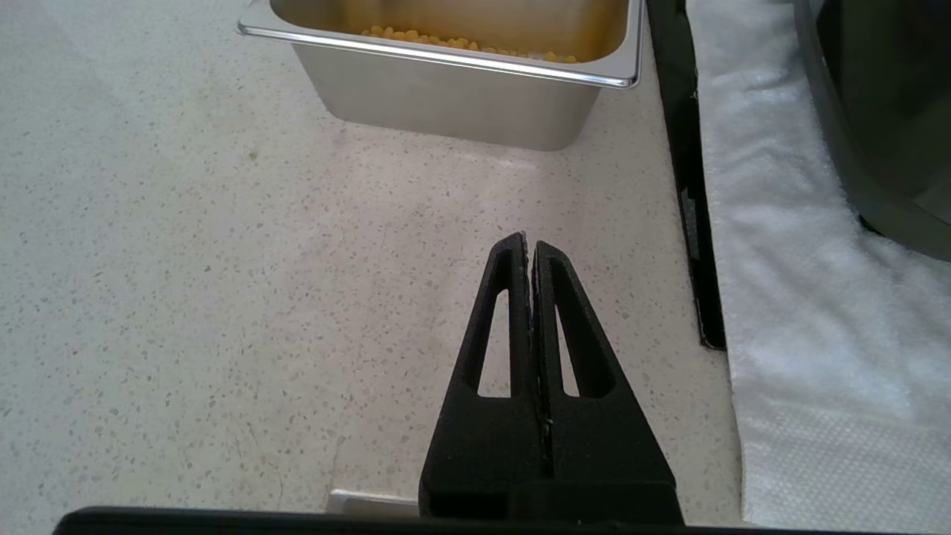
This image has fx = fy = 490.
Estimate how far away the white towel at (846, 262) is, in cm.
29.9
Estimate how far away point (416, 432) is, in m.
0.251
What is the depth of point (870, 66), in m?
0.281
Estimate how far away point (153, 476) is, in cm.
24.2
